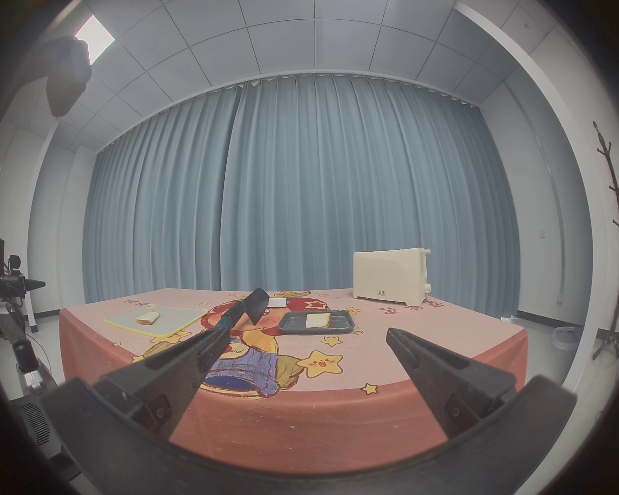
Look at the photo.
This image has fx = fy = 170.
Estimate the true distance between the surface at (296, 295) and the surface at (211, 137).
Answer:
~168.3cm
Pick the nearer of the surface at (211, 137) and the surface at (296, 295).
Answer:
The surface at (296, 295) is closer.
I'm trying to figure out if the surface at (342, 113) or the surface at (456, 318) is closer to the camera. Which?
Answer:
The surface at (456, 318) is closest.
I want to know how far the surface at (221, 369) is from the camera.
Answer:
18.7cm.
